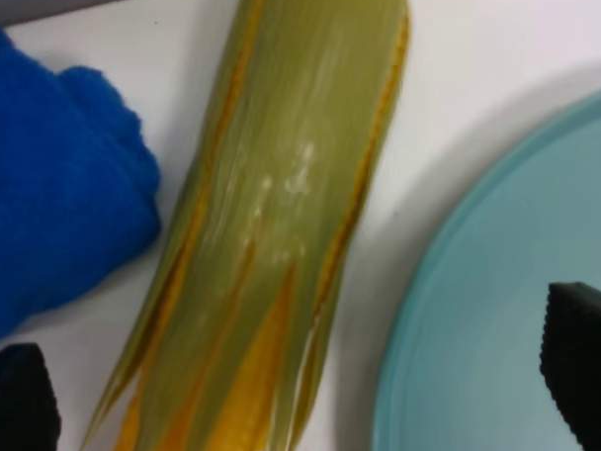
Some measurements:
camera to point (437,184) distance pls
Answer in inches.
8 in
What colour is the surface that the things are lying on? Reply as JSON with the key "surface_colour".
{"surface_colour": "white"}
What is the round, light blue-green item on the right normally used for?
It looks like a plate, which is normally used for holding or serving food.
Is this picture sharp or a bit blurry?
A bit blurry
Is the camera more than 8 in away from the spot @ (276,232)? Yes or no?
no
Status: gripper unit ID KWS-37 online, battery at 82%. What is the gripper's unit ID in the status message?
KWS-37
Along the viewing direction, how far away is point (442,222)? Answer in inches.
7 in
